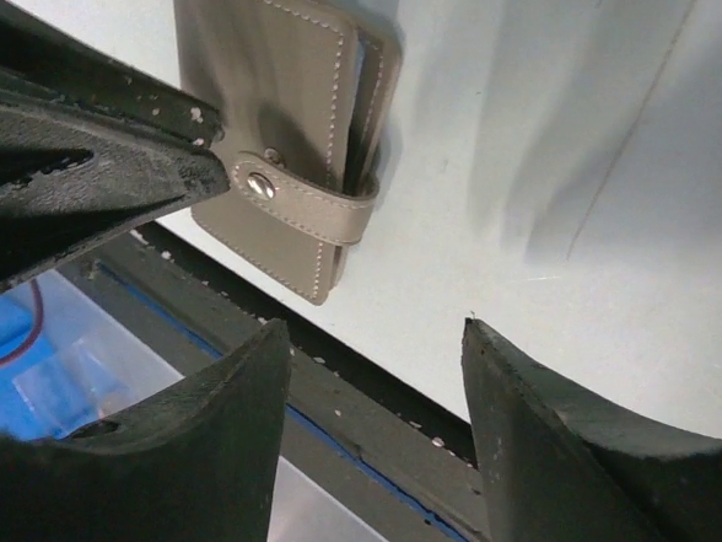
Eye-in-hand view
- Has the spot at pixel <556, 134> got more than 7 cm of space between it and the camera? Reply YES or NO.
- YES.
- Measured from the camera, is the spot at pixel <653, 21> farther than the spot at pixel <548, 288>? Reply YES or NO.
- NO.
- distance from camera to the spot at pixel <581, 440>?
- The distance from the camera to the spot at pixel <581, 440> is 6.6 cm.
- Seen from the camera, which is farther off, the spot at pixel <190, 177> or the spot at pixel <613, 412>?
- Between the spot at pixel <190, 177> and the spot at pixel <613, 412>, the one lying at greater depth is the spot at pixel <190, 177>.
- Estimate depth: the spot at pixel <102, 209>.
- Measured from the camera, the spot at pixel <102, 209> is 14.2 cm away.
- Measure the straight-line distance from the spot at pixel <548, 288> to the spot at pixel <581, 440>.
- The distance separating the spot at pixel <548, 288> and the spot at pixel <581, 440> is roughly 9.0 cm.
